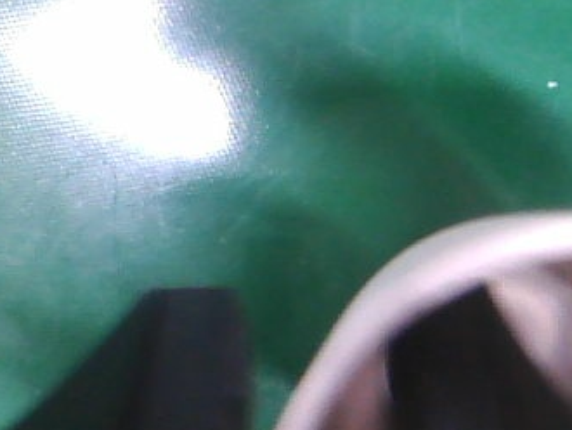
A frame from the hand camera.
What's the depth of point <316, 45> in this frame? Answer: 0.183 metres.
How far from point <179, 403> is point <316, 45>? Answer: 0.109 metres.
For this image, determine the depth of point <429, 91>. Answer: 0.185 metres.
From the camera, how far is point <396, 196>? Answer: 0.189 metres.
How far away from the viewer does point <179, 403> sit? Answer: 0.092 metres.
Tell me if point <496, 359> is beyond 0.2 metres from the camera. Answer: No.
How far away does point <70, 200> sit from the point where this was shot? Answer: 0.189 metres.
